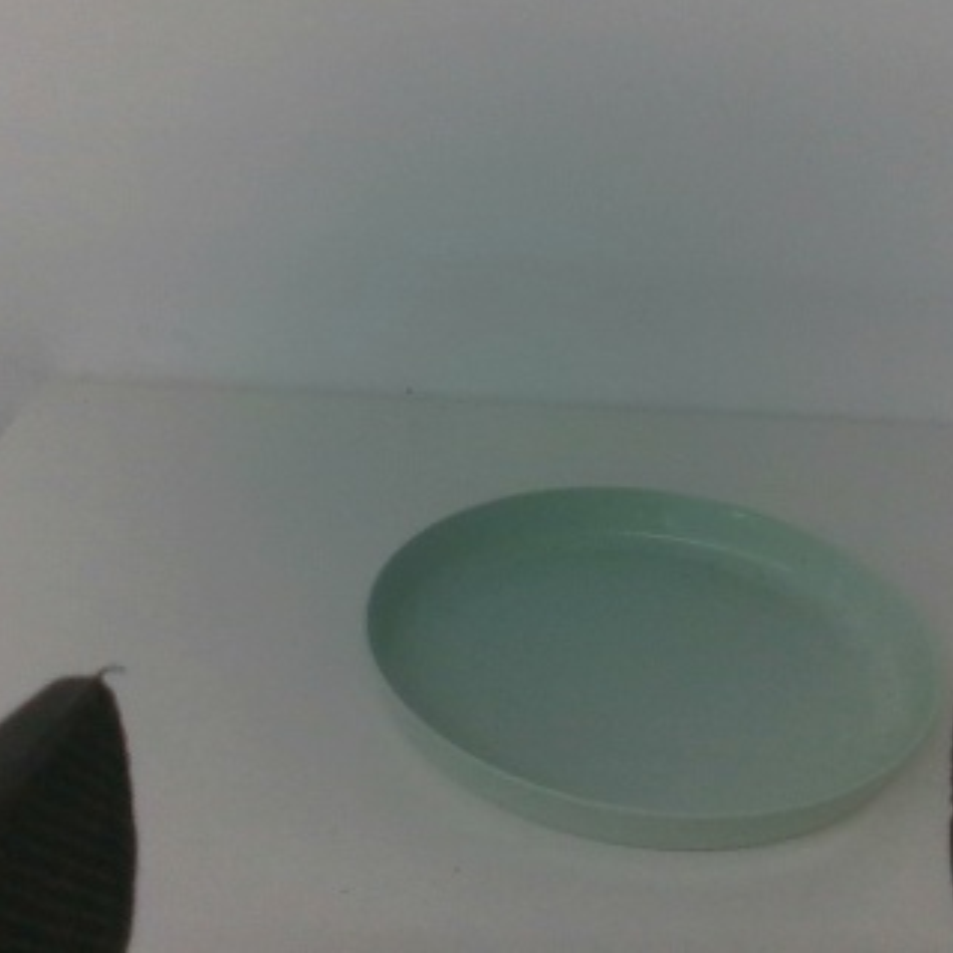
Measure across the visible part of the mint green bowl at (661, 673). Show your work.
True size ~ 18.9 cm
Edge pixels: (370, 618), (934, 721)
Apparent size = sqrt((934 - 370)**2 + (721 - 618)**2) = 573 px
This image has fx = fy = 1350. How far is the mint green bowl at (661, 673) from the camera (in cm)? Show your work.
Depth = focal length * true size / apparent size = 1350 * 18.9 / 573 = 44.5 cm
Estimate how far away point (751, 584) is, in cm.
51.5
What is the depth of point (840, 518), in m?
0.57
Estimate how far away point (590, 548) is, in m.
0.53
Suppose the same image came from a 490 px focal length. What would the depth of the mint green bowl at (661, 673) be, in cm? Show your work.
Depth = focal length * true size / apparent size = 490 * 18.9 / 573 = 16.2 cm
